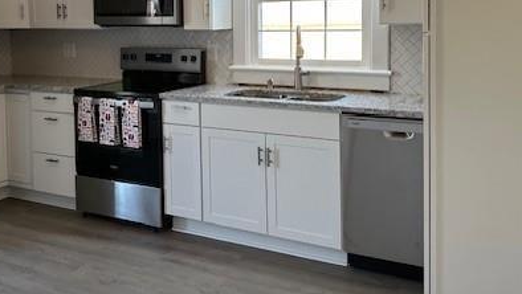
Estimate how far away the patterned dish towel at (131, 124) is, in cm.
381.8
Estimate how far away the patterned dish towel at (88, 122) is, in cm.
402.7
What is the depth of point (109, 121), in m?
3.92
